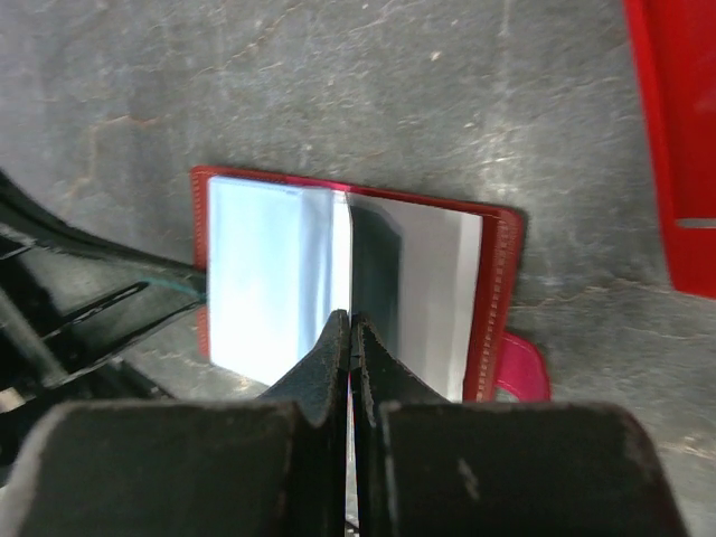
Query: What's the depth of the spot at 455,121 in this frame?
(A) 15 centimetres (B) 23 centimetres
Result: (A)
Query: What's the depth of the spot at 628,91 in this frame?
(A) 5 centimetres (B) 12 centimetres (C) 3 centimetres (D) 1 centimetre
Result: (B)
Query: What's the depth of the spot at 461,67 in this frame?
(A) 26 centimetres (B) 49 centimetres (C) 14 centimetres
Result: (C)
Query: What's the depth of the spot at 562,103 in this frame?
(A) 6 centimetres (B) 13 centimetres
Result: (B)
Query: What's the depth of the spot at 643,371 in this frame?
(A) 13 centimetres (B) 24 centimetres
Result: (A)
